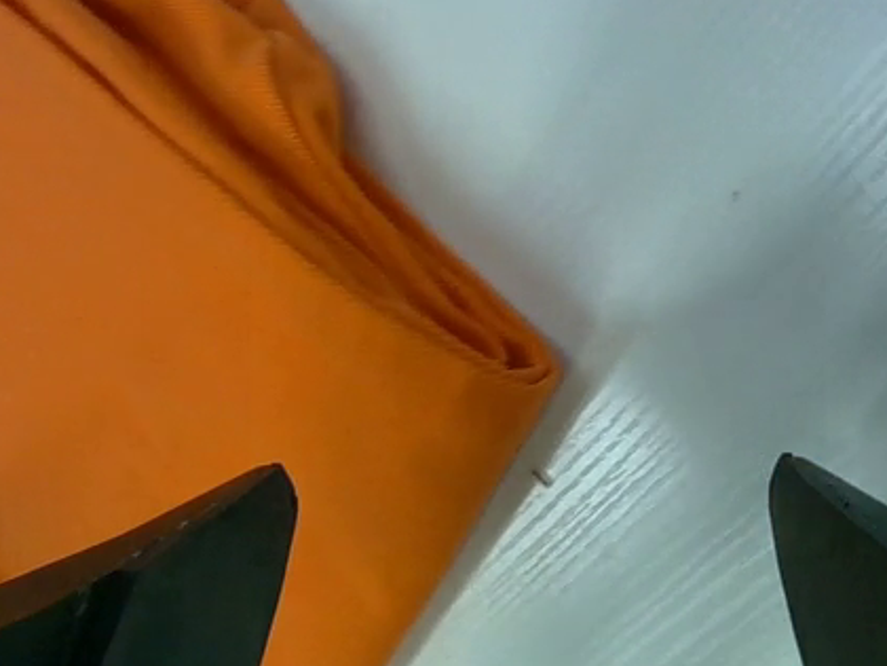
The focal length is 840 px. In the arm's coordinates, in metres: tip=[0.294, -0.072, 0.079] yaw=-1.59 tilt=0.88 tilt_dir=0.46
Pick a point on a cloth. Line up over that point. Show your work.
Cloth: pixel (155, 292)
Spot straight below the gripper: (674, 419)
Offset right in the picture: about -0.152 m
Offset up in the picture: about 0.032 m
Picture right, in the arm's axes = (cos(yaw), sin(yaw)) = (cos(-1.59), sin(-1.59)) = (-0.019, -1.000)
Picture up, in the arm's axes = (-sin(yaw), cos(yaw)) = (1.000, -0.019)
Move = offset right * picture right + offset up * picture up = -0.152 * (-0.019, -1.000) + 0.032 * (1.000, -0.019) = (0.035, 0.151) m
New position = tip + move = (0.294, -0.072) + (0.035, 0.151) = (0.329, 0.079) m
Distance to move = sqrt(0.035^2 + 0.151^2) = 0.155 m
Lined up before the move (within 0.02 m)? 0.155 >= 0.02, so no
